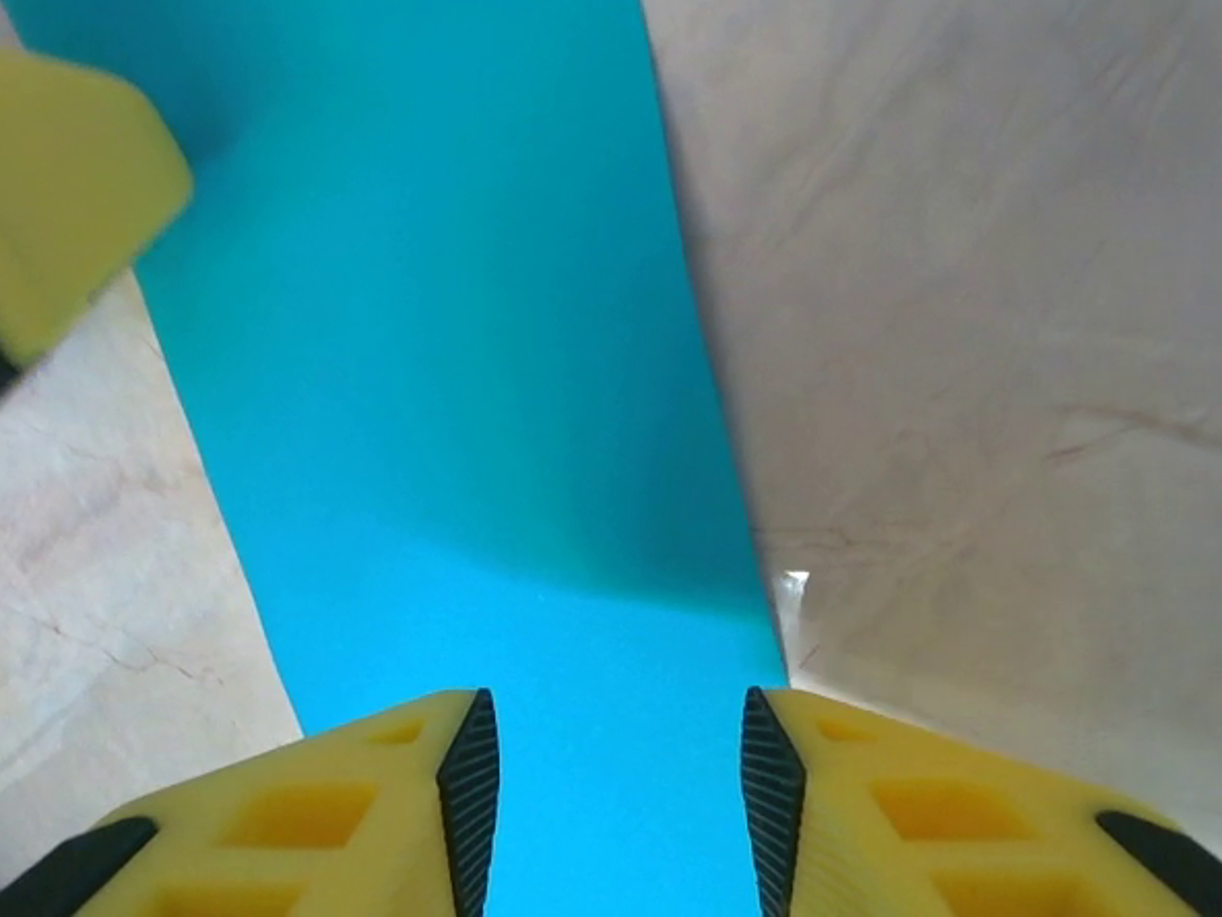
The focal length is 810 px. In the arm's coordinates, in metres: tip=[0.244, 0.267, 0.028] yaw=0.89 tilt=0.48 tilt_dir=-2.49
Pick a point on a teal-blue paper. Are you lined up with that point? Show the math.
Teal-blue paper: pixel (420, 296)
Where the gripper would land: (679, 644)
Offset right in the picture ≈ -0.037 m
Offset up in the picture ≈ 0.044 m
Picture right, in the arm's axes = (cos(yaw), sin(yaw)) = (cos(0.89), sin(0.89)) = (0.629, 0.777)
Picture up, in the arm's axes = (-sin(yaw), cos(yaw)) = (-0.777, 0.629)
Move = offset right * picture right + offset up * picture up = -0.037 * (0.629, 0.777) + 0.044 * (-0.777, 0.629) = (-0.057, -0.001) m
Target = tip + move = (0.244, 0.267) + (-0.057, -0.001) = (0.187, 0.266) m
Distance to move = sqrt((-0.057)^2 + (-0.001)^2) = 0.057 m
Lined up (within 0.02 m)? 0.057 >= 0.02, so no
